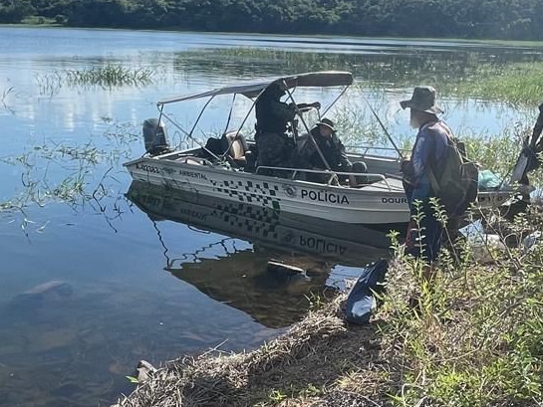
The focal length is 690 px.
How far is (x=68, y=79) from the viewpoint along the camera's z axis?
3351 centimetres

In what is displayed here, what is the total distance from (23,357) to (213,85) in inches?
897

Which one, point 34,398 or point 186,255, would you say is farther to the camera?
point 186,255

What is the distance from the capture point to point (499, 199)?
31.8ft

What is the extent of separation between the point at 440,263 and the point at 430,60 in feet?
141

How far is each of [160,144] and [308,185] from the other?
500 cm

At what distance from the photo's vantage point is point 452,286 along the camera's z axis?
229 inches

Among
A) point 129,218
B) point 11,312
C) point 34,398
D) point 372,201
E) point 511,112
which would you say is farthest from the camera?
point 511,112

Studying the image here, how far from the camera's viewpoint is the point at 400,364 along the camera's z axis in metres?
4.91

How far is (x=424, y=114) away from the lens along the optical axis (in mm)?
7451

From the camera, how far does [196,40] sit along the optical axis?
75.5 m

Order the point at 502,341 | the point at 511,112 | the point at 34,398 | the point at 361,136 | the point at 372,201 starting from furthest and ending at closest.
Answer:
the point at 511,112, the point at 361,136, the point at 372,201, the point at 34,398, the point at 502,341

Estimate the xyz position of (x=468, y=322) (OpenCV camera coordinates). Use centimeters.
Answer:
(134, 81, 458)

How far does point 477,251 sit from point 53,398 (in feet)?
16.0

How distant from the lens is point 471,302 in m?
5.18

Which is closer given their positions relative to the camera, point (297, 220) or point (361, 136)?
point (297, 220)

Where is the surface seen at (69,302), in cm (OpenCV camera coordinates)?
(-282, 139, 967)

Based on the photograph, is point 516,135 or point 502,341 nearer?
point 502,341

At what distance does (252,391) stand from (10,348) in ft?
11.4

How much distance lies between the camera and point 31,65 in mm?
40902

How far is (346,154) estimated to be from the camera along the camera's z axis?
13.7 metres

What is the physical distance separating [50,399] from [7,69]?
1351 inches

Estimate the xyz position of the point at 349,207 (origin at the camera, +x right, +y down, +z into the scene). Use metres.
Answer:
(1.31, 0.09, 11.68)
